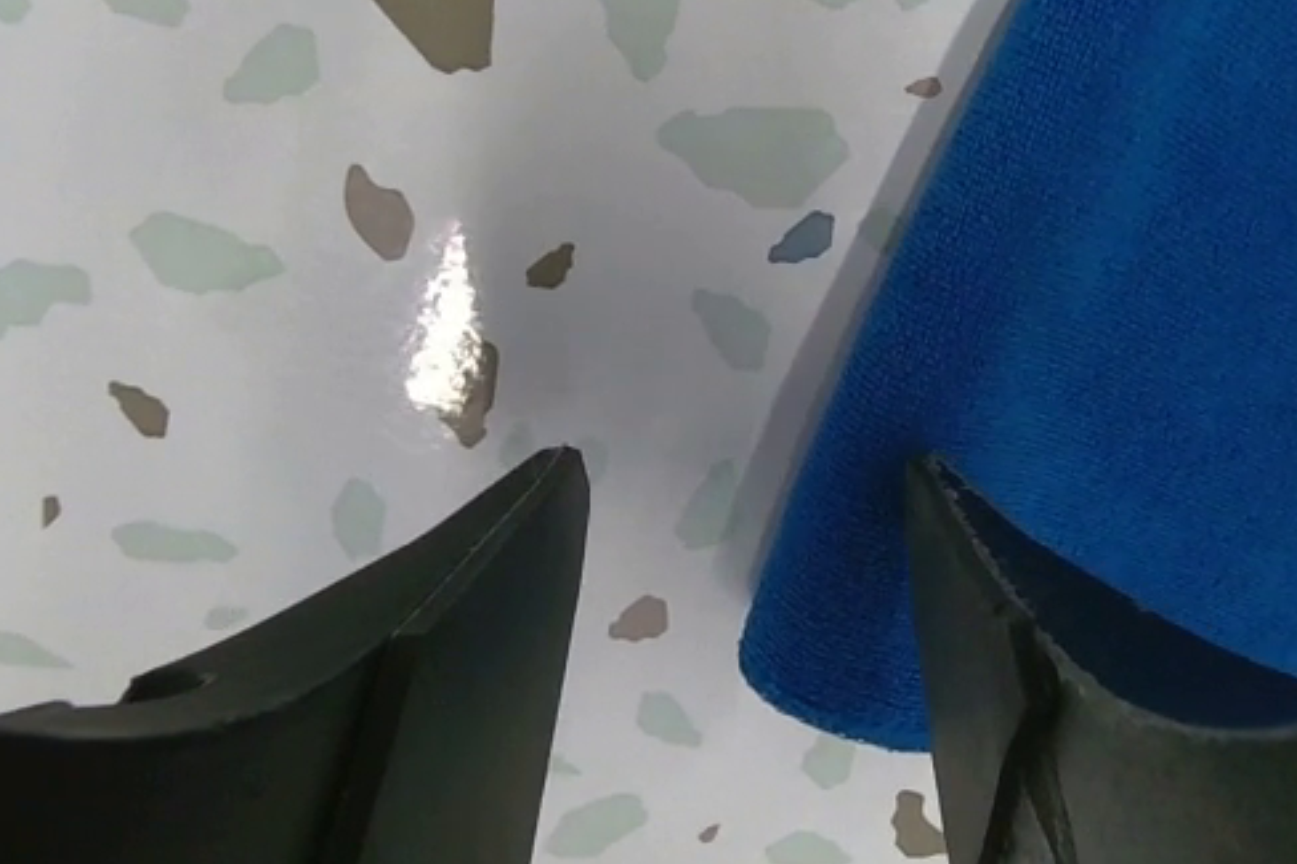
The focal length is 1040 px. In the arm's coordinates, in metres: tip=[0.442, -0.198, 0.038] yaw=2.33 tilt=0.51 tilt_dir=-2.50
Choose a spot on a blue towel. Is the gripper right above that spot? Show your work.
Blue towel: pixel (1255, 296)
Where the gripper would land: (737, 409)
Error right in the image: about 0.082 m
Error up in the image: about 0.018 m
Image right, in the arm's axes = (cos(yaw), sin(yaw)) = (cos(2.33), sin(2.33)) = (-0.688, 0.725)
Image up, in the arm's axes = (-sin(yaw), cos(yaw)) = (-0.725, -0.688)
Move = error right * image right + error up * image up = 0.082 * (-0.688, 0.725) + 0.018 * (-0.725, -0.688) = (-0.069, 0.047) m
New position = tip + move = (0.442, -0.198) + (-0.069, 0.047) = (0.373, -0.151) m
Length of the move = sqrt((-0.069)^2 + 0.047^2) = 0.083 m
Lined up (within 0.02 m)? 0.083 >= 0.02, so no
